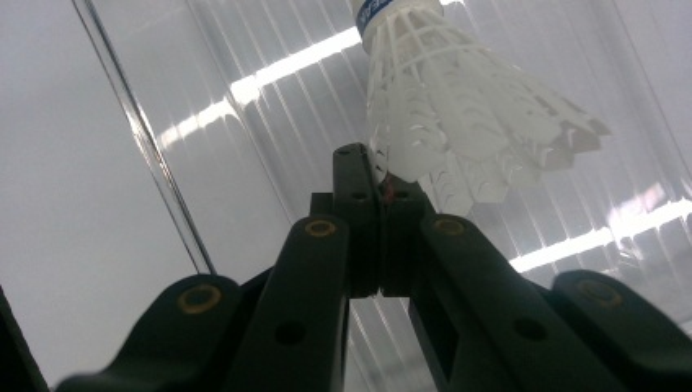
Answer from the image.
**Checking: how far is the point at [57, 208] from my camera right now?**
15.9 centimeters, roughly.

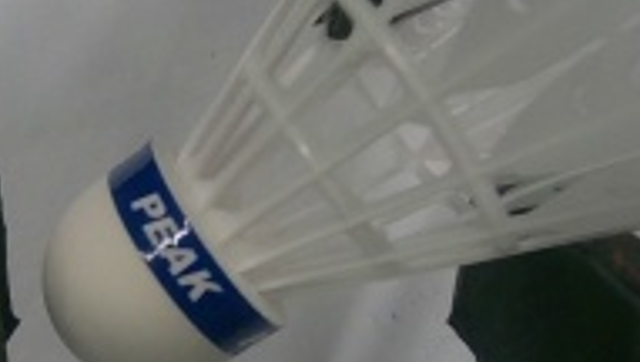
**Checking: how far is the point at [239, 289] from my camera right now?**
7.2 centimeters, roughly.

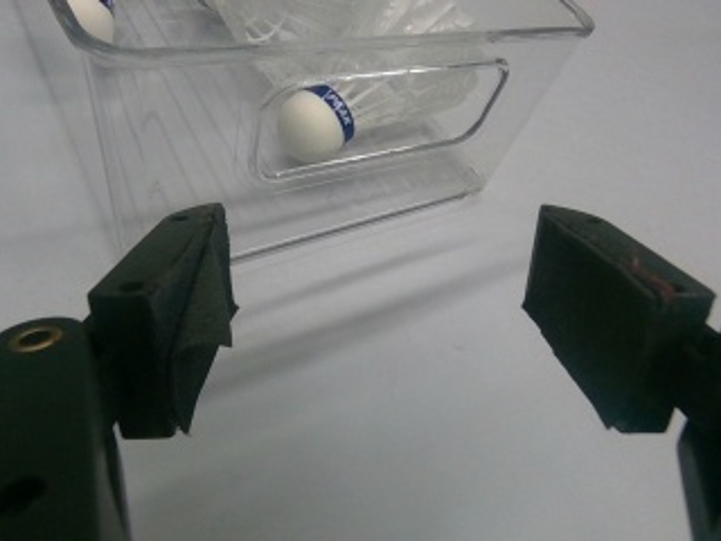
**Checking: how far is the point at [670, 206] from my camera right now?**
25.9 centimeters, roughly.

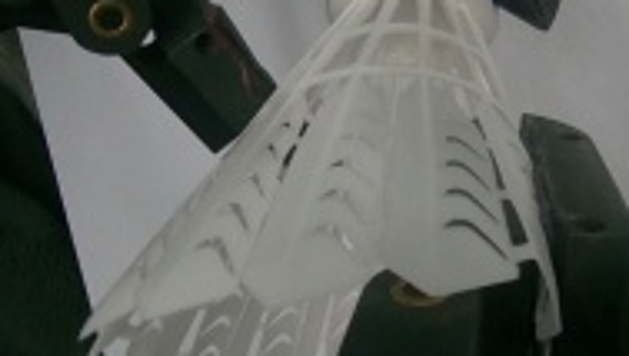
**Checking: how far is the point at [71, 214] from my camera right now?**
19.9 centimeters, roughly.

